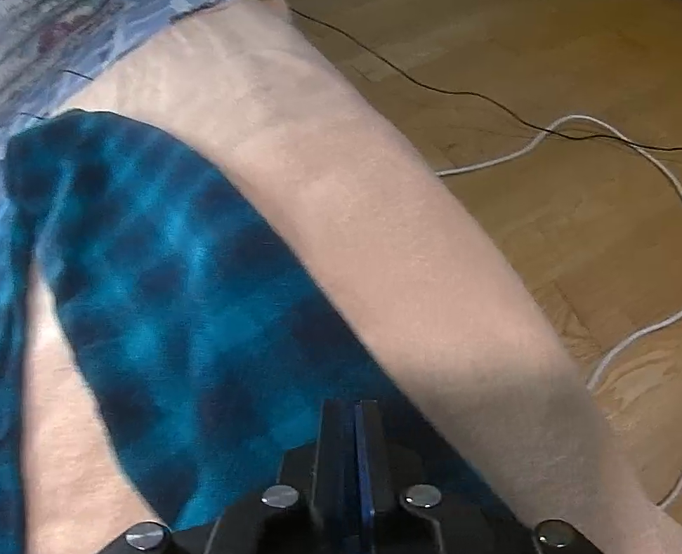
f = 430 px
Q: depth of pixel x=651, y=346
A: 412 millimeters.
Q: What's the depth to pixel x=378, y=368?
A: 160 millimeters.
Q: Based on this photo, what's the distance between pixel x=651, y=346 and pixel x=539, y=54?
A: 661 millimeters.
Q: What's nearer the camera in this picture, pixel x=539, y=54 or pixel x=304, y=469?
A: Pixel x=304, y=469.
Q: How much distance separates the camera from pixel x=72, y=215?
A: 277 millimeters.
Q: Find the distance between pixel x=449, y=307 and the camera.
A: 177 millimeters.
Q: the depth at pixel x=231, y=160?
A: 268 millimeters.
